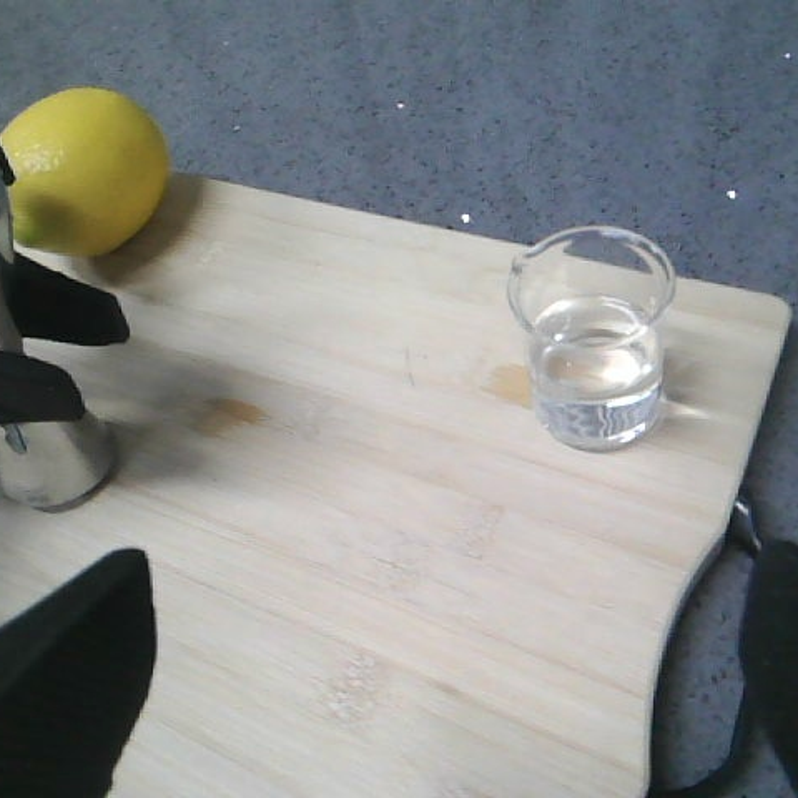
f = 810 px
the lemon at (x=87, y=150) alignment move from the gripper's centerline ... Left: 5.8 in / up: 1.6 in
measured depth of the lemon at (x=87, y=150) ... 13.0 in
